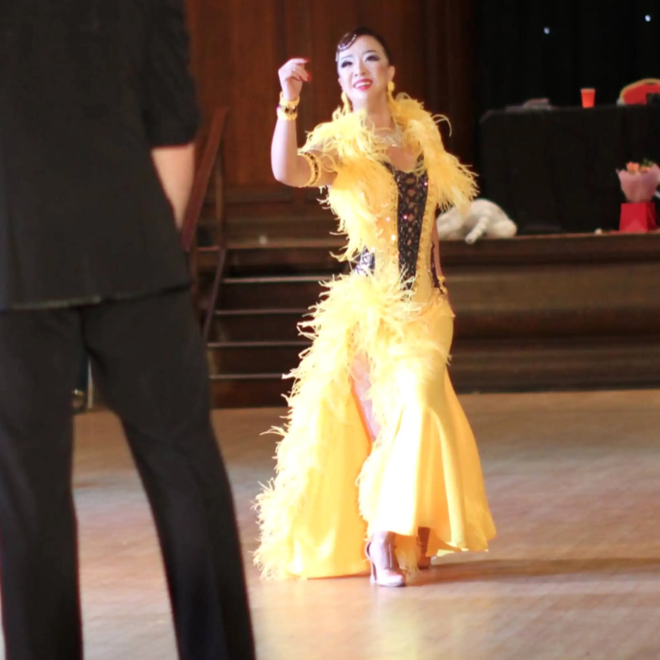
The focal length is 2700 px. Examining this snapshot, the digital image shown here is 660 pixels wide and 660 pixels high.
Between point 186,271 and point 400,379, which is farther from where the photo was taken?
point 400,379

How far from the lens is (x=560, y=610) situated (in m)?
6.40

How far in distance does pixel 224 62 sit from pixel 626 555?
1356 centimetres

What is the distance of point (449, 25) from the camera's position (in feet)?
71.6

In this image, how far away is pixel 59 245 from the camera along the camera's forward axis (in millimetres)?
3611

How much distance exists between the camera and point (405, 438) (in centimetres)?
720

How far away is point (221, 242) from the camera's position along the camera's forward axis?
17610 mm

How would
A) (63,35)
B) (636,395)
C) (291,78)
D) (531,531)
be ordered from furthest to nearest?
1. (636,395)
2. (531,531)
3. (291,78)
4. (63,35)

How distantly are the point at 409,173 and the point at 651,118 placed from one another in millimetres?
11022

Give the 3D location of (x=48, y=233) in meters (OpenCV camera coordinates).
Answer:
(-0.38, -0.13, 3.61)

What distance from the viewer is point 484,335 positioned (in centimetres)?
1677

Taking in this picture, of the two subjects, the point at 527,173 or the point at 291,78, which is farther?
the point at 527,173

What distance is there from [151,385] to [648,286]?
12900 millimetres

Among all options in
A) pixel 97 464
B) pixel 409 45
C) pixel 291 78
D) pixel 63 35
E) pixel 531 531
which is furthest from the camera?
pixel 409 45

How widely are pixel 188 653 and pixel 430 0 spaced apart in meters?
17.8

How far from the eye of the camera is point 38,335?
12.0ft

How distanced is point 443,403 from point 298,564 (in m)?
0.61

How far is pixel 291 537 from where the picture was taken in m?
7.46

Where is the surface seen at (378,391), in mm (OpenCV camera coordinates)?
(133, 168, 7371)

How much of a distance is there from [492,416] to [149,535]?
5.76 metres

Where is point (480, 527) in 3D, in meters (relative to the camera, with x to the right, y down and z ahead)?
(0.41, 0.54, 7.34)

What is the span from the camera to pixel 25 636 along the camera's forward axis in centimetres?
377

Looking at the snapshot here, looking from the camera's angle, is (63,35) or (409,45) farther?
(409,45)
